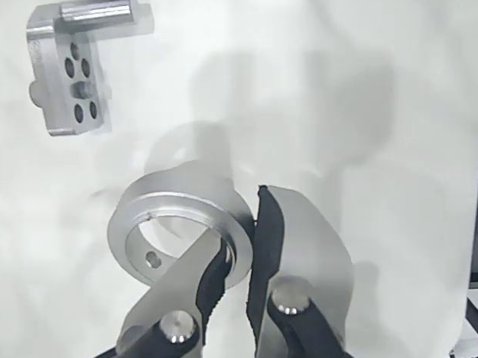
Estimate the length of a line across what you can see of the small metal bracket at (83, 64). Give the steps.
Real size ≈ 4.2 cm
Edge pixels: (80, 0), (87, 131)
Size in the image = √((87 - 80)² + (131 - 0)²) = 131 px
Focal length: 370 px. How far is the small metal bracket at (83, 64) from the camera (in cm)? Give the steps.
Distance = focal length × real size / size in the image = 370 × 4.2 / 131 = 11.9 cm
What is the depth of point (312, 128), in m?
0.134
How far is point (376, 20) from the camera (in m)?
0.120
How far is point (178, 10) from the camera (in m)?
0.126
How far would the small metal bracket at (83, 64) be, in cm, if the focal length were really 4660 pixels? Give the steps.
Distance = focal length × real size / size in the image = 4660 × 4.2 / 131 = 149.4 cm
